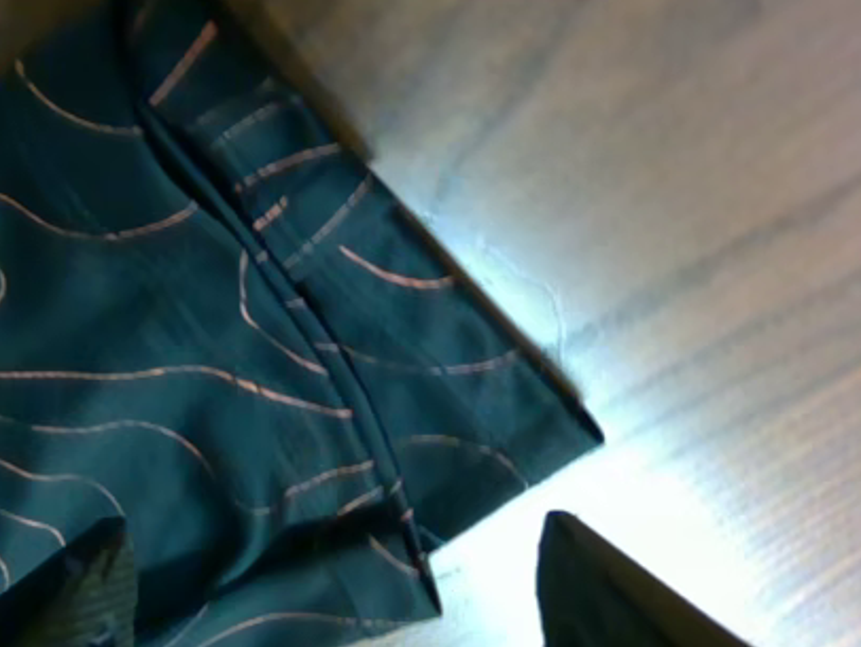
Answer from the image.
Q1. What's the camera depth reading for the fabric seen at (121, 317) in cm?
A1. The depth of the fabric seen at (121, 317) is 14.0 centimetres.

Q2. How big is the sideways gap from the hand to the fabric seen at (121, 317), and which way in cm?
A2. With respect to the gripper tips, the lateral displacement of the fabric seen at (121, 317) is 4.3 centimetres left.

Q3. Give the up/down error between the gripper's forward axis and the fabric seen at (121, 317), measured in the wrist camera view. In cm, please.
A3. Looking through the wrist camera, the vertical separation between the gripper's forward line and the fabric seen at (121, 317) is 1.3 centimetres up.

